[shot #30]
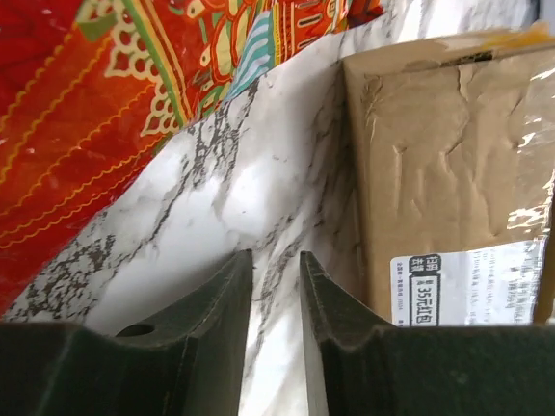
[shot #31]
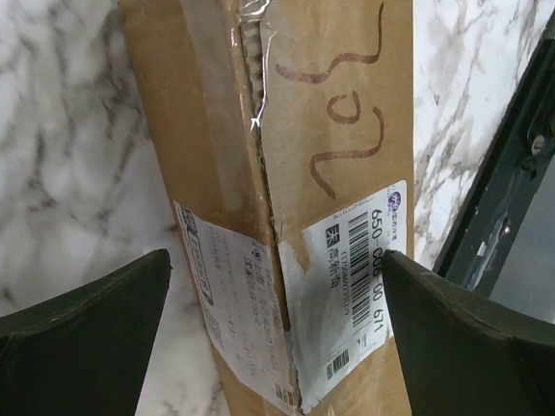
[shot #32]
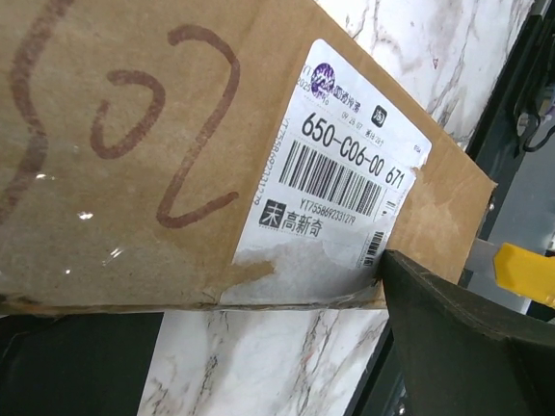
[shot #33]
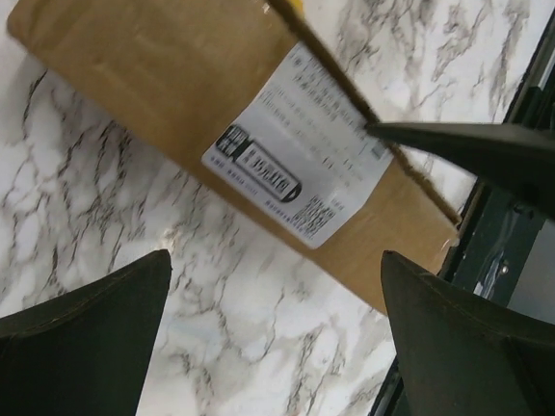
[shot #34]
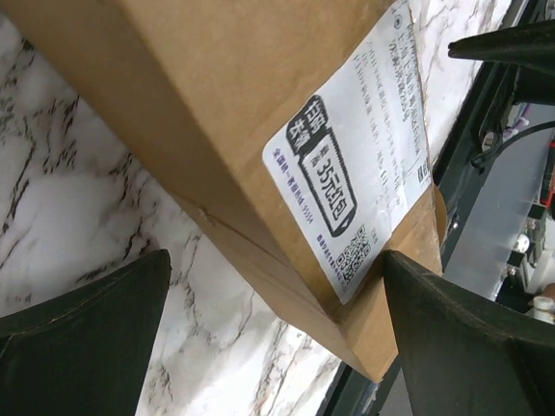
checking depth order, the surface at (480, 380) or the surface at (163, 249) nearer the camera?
surface at (480, 380)
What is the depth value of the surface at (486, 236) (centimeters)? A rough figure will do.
56
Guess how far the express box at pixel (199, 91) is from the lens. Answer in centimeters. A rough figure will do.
7
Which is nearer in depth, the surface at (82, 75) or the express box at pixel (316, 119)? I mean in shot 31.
express box at pixel (316, 119)
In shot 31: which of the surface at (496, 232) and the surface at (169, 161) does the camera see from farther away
surface at (496, 232)
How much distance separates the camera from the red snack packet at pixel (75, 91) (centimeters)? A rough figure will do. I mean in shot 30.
6
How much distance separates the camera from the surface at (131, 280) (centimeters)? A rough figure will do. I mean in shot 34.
12
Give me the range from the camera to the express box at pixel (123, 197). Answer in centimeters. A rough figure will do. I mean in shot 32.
7
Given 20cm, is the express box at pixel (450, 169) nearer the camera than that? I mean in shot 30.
Yes.
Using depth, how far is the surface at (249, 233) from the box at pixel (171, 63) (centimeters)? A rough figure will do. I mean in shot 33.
14
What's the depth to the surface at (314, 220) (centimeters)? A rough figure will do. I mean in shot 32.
11
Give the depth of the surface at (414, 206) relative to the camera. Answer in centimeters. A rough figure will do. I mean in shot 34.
14
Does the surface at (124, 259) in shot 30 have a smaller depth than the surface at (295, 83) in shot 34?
No.
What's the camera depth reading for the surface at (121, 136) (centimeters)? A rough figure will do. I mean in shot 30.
7
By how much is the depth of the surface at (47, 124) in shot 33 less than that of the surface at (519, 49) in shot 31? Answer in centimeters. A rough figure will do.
15
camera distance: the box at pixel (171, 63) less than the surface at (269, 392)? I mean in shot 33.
Yes.
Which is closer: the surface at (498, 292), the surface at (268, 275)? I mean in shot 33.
surface at (268, 275)
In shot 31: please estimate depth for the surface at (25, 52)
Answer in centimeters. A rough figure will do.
12
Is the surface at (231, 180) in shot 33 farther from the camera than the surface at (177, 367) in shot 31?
No.
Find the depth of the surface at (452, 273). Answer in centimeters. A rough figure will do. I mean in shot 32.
19
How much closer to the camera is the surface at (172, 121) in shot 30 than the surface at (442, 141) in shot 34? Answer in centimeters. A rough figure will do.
26
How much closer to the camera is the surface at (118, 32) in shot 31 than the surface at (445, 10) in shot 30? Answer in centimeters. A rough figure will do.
16
